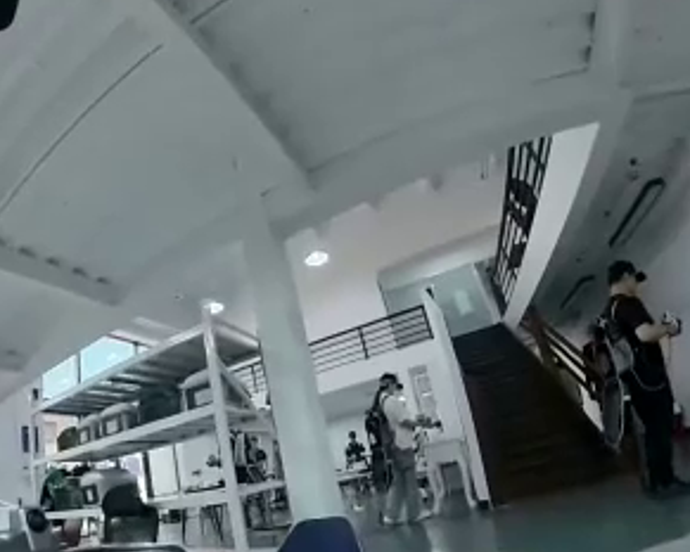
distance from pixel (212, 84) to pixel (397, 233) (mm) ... 7153
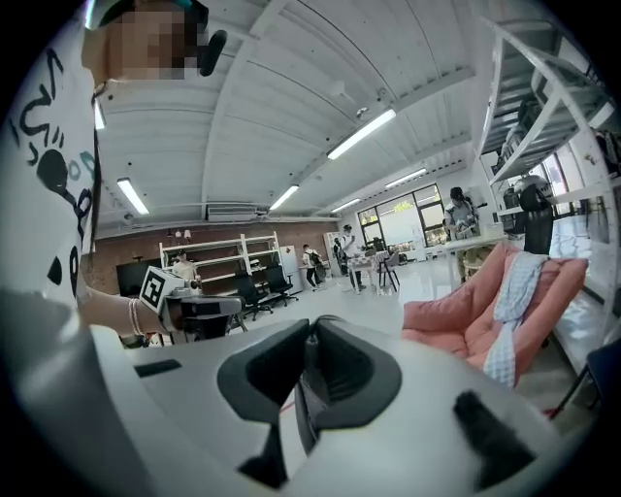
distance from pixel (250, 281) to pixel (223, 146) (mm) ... 2914
